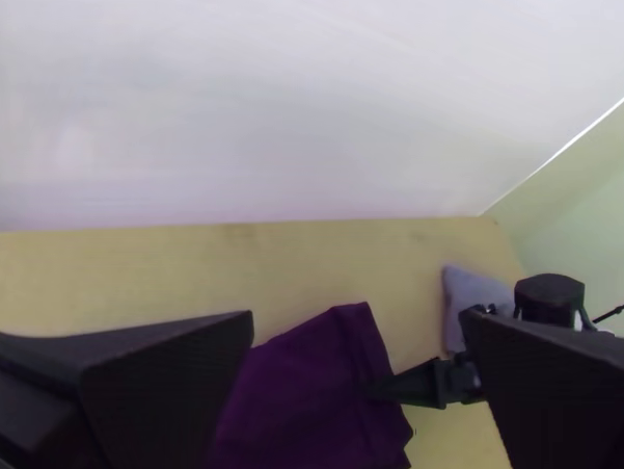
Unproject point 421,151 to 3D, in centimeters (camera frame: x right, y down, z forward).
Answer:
(20.6, -16.0, 65.0)

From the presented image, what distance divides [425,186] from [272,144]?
1.367ft

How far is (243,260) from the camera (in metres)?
0.41

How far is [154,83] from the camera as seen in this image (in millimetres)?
350

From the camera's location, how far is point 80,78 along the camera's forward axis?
0.30 m

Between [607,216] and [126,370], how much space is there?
2.05 meters

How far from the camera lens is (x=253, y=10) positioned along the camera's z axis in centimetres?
31.5

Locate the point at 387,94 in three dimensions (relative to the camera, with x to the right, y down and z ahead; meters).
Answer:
(0.107, -0.206, 0.488)

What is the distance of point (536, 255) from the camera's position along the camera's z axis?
176.4cm

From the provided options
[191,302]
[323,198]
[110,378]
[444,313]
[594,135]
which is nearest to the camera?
[110,378]

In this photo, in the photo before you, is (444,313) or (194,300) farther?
(444,313)

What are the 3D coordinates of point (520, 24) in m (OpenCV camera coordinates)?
(0.304, -0.321, 0.404)

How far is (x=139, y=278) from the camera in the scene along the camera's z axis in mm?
342

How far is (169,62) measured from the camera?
33.5cm

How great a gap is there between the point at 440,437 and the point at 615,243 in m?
1.70

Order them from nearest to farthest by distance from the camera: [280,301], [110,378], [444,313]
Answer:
1. [110,378]
2. [280,301]
3. [444,313]

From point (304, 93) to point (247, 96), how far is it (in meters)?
0.08

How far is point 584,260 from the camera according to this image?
1526mm

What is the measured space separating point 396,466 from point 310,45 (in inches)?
19.30

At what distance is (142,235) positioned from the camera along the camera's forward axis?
36.7 centimetres

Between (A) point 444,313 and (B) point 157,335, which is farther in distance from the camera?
(A) point 444,313

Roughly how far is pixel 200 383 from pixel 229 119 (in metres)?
0.41

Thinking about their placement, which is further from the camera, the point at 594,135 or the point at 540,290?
the point at 594,135
